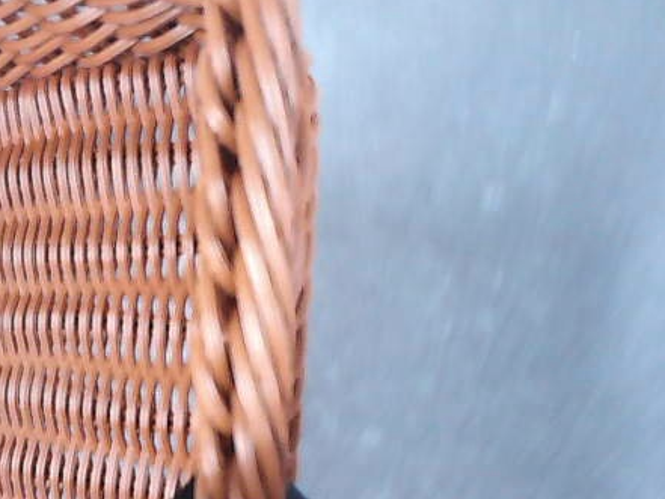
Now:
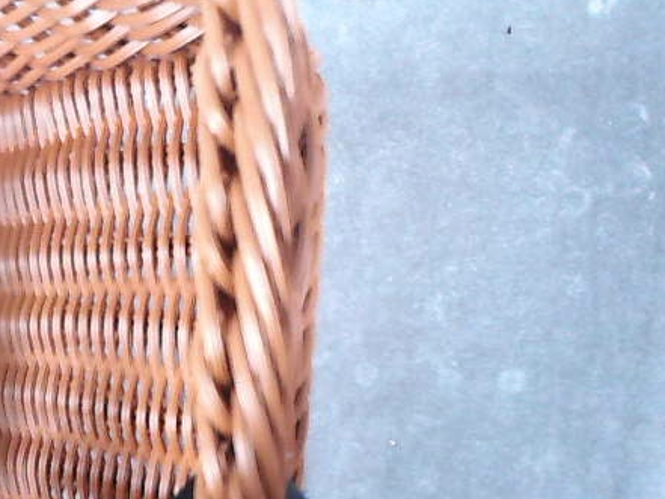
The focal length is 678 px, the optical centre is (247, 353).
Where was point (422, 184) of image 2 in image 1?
[345, 280]
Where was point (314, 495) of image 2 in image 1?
hidden
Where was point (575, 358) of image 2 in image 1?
[417, 434]
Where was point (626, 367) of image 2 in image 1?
[447, 448]
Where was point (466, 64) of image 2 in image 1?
[396, 201]
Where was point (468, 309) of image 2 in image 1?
[355, 381]
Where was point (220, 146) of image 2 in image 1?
moved
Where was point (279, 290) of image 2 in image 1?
moved
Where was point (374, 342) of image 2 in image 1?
hidden
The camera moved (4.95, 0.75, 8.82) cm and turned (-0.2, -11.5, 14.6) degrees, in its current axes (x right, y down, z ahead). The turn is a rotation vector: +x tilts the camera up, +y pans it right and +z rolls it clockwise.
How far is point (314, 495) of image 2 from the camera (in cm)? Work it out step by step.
Same point in image 1: hidden, so can't triangulate
Estimated depth ≈ 30.8 cm
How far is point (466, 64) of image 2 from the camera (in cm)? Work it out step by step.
Same point in image 1: (396, 201)
Lens distortion: small
Without the rotation = (396, 201) rotated by (0.2, 11.5, -14.6) degrees = (498, 136)
Disparity in y = 136 - 64 = 72 px
Pixels from centre = 136 - 353 = -217 px
Depth = (focal length · move down - pixels from centre · move ahead) / disparity = (678 · 0.75 - (-217) · 8.82) / 72 = (508.5 - (-1913.94)) / 72 = 2422.44 / 72 = 33.6 cm
